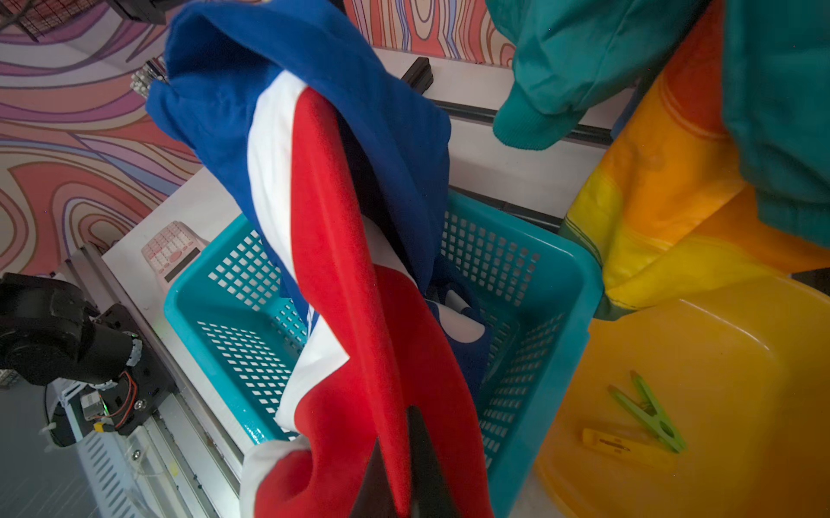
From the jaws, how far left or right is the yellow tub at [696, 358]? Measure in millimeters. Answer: Right 276 millimeters
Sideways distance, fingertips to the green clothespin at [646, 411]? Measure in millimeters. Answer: Right 219 millimeters
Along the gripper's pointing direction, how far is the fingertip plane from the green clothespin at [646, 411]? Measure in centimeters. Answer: 11.5 centimeters
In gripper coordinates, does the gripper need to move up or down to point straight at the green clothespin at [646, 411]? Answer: Down
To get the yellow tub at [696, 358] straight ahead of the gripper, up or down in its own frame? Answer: Down
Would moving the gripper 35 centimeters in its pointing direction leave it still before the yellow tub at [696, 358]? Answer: No
